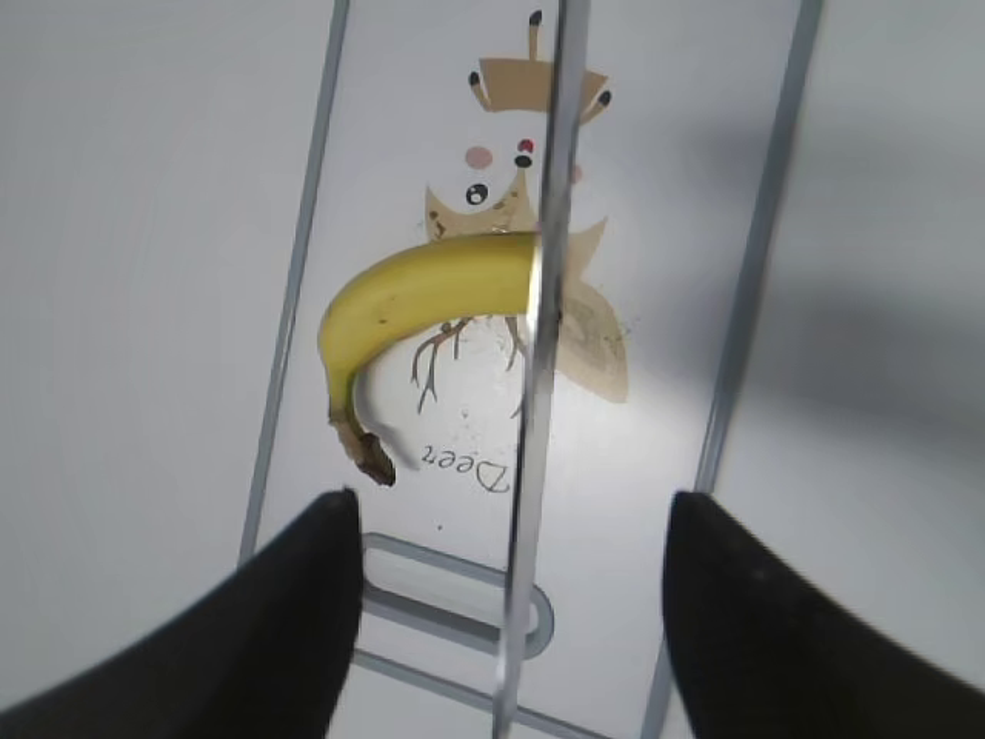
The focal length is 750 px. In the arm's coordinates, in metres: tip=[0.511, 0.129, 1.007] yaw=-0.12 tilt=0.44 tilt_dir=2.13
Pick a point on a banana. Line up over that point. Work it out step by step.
Banana: at (442, 280)
Spot straight below the gripper: (648, 406)
Offset right in the picture ≈ -0.085 m
Offset up in the picture ≈ 0.055 m
Picture right, in the arm's axes = (cos(yaw), sin(yaw)) = (cos(-0.12), sin(-0.12)) = (0.993, -0.120)
Picture up, in the arm's axes = (-sin(yaw), cos(yaw)) = (0.120, 0.993)
Move = offset right · picture right + offset up · picture up = -0.085 · (0.993, -0.120) + 0.055 · (0.120, 0.993) = (-0.078, 0.065) m
Target = tip + move = (0.511, 0.129) + (-0.078, 0.065) = (0.433, 0.194) m
Distance to move = √((-0.078)² + 0.065²) = 0.102 m
Lined up already (within 0.02 m)? 0.102 ≥ 0.02, so no
